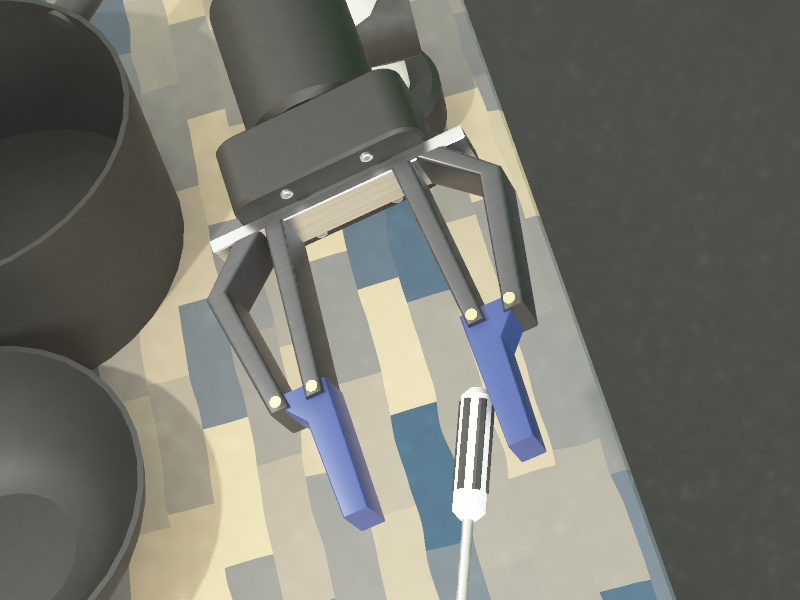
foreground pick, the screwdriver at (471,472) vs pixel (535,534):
The screwdriver at (471,472).
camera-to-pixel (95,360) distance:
92.6 centimetres.
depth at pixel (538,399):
87.0 centimetres.
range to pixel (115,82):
94.7 centimetres.
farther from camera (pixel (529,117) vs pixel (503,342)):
Pixel (529,117).
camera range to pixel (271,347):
91.8 centimetres.
